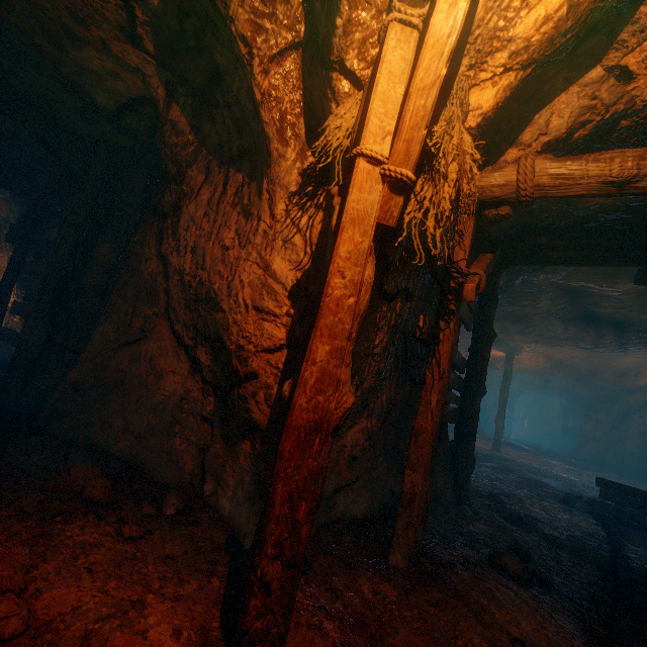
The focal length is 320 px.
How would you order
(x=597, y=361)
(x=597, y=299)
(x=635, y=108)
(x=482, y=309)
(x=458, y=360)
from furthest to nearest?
1. (x=597, y=361)
2. (x=597, y=299)
3. (x=482, y=309)
4. (x=458, y=360)
5. (x=635, y=108)

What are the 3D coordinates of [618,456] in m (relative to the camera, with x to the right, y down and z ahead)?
(18.66, 8.42, 20.48)

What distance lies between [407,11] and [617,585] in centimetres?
581

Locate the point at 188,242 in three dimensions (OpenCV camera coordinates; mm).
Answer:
(-1665, -1004, 3990)

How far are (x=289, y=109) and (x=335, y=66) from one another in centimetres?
68

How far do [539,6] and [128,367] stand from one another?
514cm

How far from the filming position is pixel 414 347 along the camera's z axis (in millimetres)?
4504

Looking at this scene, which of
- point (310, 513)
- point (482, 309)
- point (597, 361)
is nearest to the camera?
point (310, 513)

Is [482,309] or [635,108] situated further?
[482,309]

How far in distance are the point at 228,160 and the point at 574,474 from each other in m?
16.4

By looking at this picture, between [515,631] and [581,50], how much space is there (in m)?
4.45

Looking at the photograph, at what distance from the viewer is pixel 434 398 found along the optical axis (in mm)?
3281

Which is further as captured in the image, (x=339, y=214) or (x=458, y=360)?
(x=458, y=360)

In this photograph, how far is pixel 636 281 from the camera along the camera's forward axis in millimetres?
4918

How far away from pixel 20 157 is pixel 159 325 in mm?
5179

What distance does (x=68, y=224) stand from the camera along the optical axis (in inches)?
199

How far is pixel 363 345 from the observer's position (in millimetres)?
3082

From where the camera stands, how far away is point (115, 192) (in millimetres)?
5777

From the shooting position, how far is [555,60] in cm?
255

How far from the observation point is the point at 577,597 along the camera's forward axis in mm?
3422

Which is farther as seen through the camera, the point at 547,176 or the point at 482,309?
the point at 482,309

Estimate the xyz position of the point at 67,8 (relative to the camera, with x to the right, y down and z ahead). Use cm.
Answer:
(-260, -319, 328)

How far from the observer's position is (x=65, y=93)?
4.59 m
